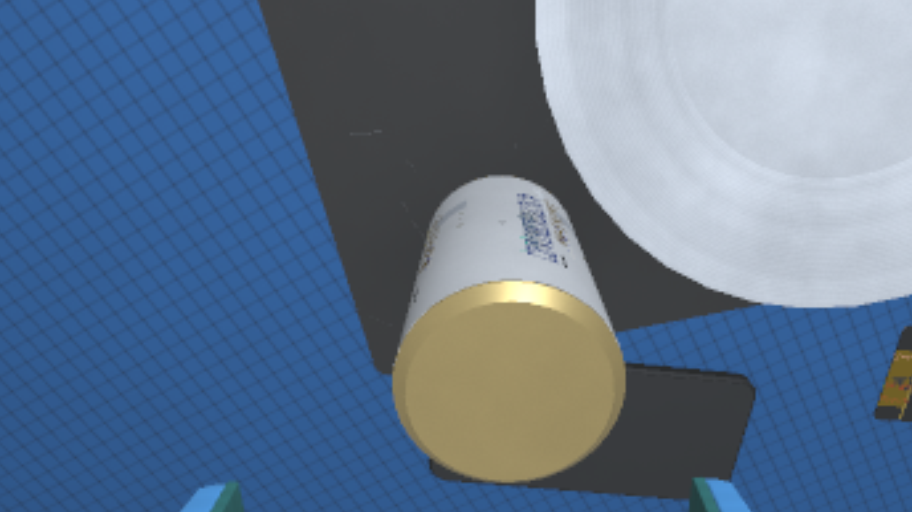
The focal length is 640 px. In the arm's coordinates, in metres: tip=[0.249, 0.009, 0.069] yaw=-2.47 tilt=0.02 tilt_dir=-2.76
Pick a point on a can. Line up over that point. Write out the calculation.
Can: at (507, 340)
Going straight down, the gripper lands at: (474, 298)
Error right in the image ~ 0.008 m
Error up in the image ~ -0.012 m
Image right, in the arm's axes = (cos(yaw), sin(yaw)) = (cos(-2.47), sin(-2.47)) = (-0.783, -0.622)
Image up, in the arm's axes = (-sin(yaw), cos(yaw)) = (0.622, -0.783)
Move = error right * image right + error up * image up = 0.008 * (-0.783, -0.622) + (-0.012) * (0.622, -0.783) = (-0.014, 0.004) m
Goal = tip + move = (0.249, 0.009) + (-0.014, 0.004) = (0.235, 0.013) m
Length of the move = sqrt((-0.014)**2 + 0.004**2) = 0.015 m
Already lined up (within 0.02 m)? 0.015 < 0.02, so yes
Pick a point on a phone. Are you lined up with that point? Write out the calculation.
Phone: at (658, 436)
Going straight down, the gripper lands at: (474, 298)
Error right in the image ~ 0.087 m
Error up in the image ~ -0.130 m
Image right, in the arm's axes = (cos(yaw), sin(yaw)) = (cos(-2.47), sin(-2.47)) = (-0.783, -0.622)
Image up, in the arm's axes = (-sin(yaw), cos(yaw)) = (0.622, -0.783)
Move = error right * image right + error up * image up = 0.087 * (-0.783, -0.622) + (-0.130) * (0.622, -0.783) = (-0.149, 0.048) m
Goal = tip + move = (0.249, 0.009) + (-0.149, 0.048) = (0.100, 0.057) m
Length of the move = sqrt((-0.149)**2 + 0.048**2) = 0.157 m
Lined up (within 0.02 m)? 0.157 >= 0.02, so no
